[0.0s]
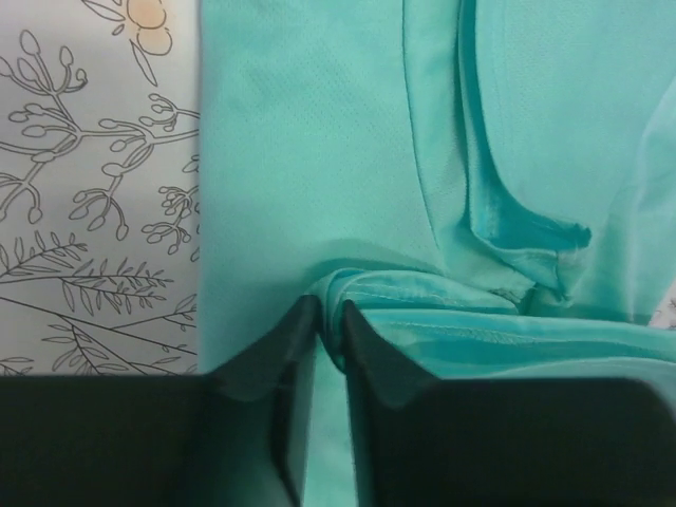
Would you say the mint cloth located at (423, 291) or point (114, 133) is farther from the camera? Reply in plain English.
I'd go with the mint cloth located at (423, 291).
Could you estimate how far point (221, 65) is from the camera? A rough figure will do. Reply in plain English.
Estimated at 129 mm.
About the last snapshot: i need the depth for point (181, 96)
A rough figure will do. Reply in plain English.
Looks like 129 mm.
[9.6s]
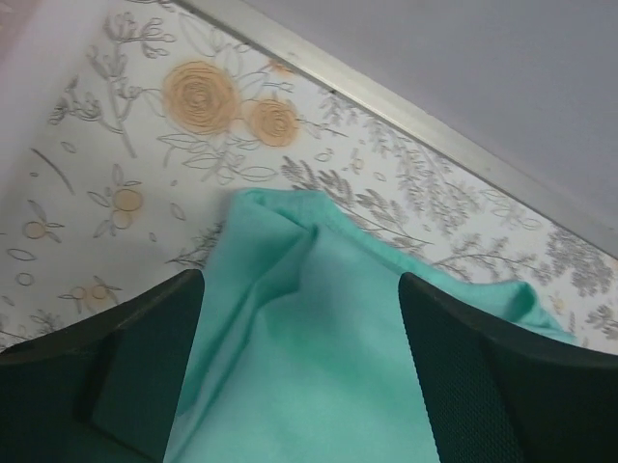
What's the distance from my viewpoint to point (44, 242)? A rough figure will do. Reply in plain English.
About 174 mm.
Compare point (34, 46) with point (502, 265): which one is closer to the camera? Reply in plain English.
Going with point (34, 46).
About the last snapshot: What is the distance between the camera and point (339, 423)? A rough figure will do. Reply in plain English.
I'd say 198 mm.
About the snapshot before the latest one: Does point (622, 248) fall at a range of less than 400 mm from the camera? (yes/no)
Yes
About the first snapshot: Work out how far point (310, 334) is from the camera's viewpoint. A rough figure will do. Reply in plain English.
About 127 mm.
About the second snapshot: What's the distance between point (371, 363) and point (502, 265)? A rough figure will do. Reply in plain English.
137 mm or so.
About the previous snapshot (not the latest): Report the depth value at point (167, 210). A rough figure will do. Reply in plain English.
It's 135 mm away.
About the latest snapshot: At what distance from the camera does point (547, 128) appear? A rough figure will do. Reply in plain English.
Depth: 233 mm.
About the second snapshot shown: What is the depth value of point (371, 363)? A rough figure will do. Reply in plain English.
Approximately 201 mm.
